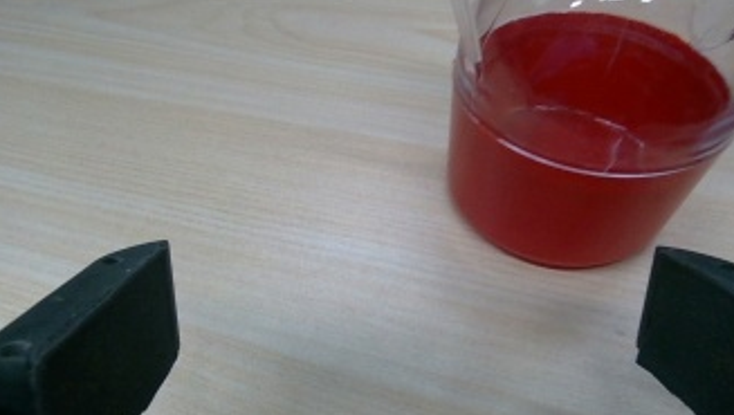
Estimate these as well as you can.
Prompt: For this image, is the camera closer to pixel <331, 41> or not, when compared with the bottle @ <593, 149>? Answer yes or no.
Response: no

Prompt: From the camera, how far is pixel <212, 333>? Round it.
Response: 12 cm

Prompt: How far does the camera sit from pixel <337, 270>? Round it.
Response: 14 cm

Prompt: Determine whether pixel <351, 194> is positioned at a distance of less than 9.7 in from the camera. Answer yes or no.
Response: yes

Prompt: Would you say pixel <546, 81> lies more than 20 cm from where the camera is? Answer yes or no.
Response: no

